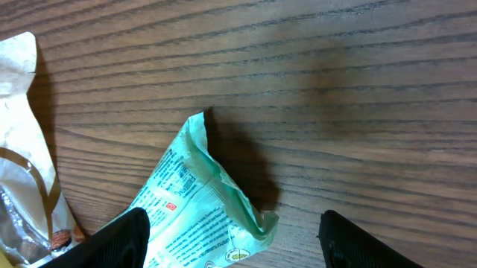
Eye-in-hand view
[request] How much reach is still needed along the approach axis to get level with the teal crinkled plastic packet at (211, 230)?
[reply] 2.0 cm
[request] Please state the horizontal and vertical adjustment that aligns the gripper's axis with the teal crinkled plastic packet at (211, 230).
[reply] 1.3 cm to the left, 2.6 cm down
